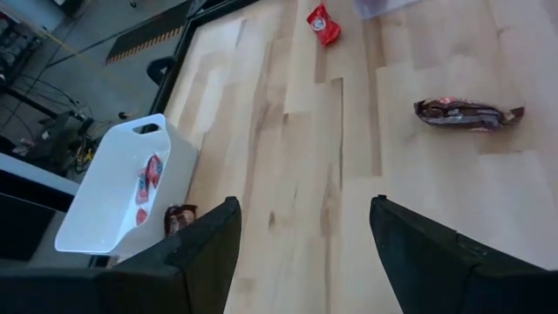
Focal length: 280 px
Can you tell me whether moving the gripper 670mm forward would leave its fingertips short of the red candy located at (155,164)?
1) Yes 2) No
2) No
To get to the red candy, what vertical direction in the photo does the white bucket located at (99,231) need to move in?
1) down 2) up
2) up
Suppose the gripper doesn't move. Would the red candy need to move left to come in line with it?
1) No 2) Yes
1) No
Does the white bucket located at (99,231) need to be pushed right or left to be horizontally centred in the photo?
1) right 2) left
1) right
